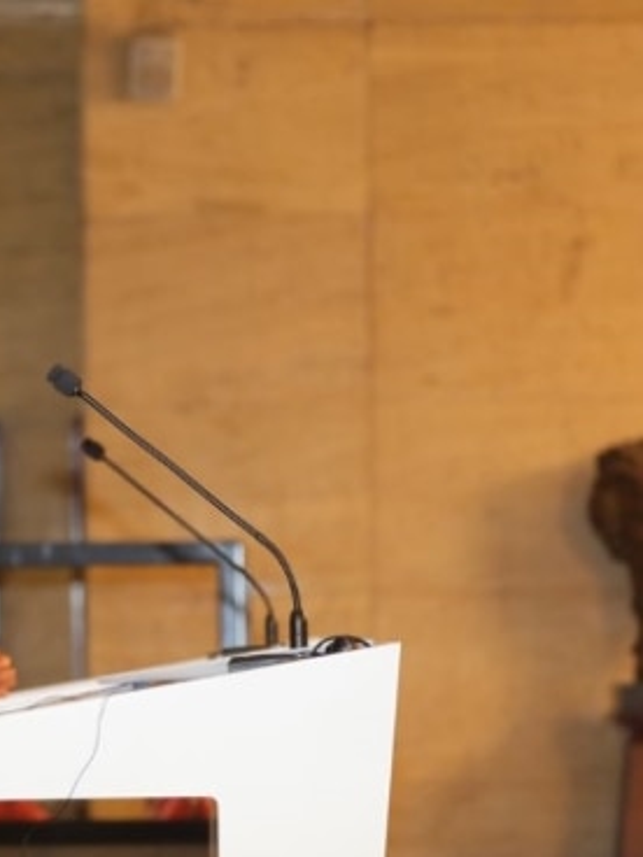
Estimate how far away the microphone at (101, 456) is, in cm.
576.8
